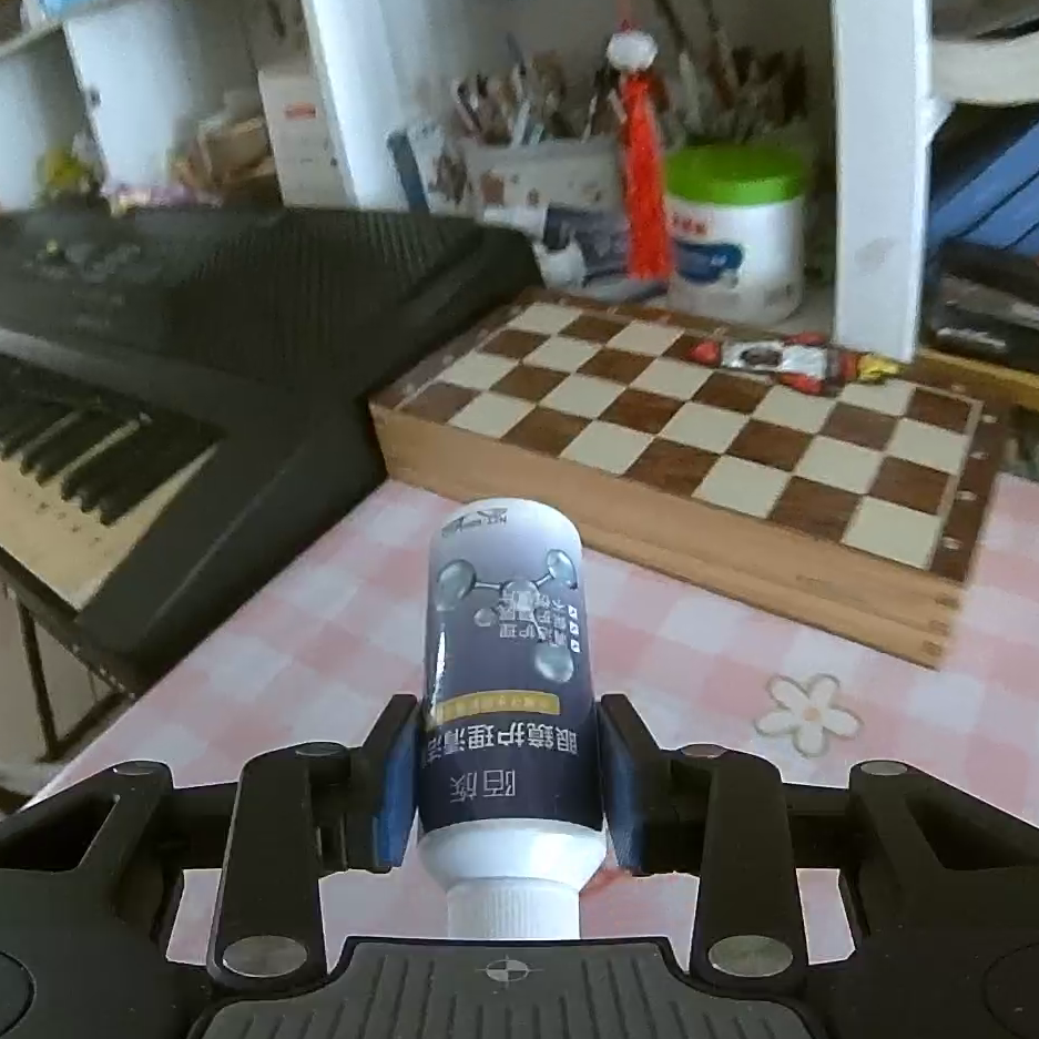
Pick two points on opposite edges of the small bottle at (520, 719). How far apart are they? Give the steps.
True size ≈ 2.7 cm
Opposite edges: (422, 726), (594, 714)
Size in pixels = sqrt((594 - 422)^2 + (726 - 714)^2) = 172 px
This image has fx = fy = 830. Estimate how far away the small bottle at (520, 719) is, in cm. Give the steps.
Distance = focal length * true size / size in pixels = 830 * 2.7 / 172 = 13.0 cm
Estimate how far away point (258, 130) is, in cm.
74.3
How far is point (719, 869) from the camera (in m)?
0.069
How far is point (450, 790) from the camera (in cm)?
11.8
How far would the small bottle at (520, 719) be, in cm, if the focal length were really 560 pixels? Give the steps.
Distance = focal length * true size / size in pixels = 560 * 2.7 / 172 = 8.8 cm
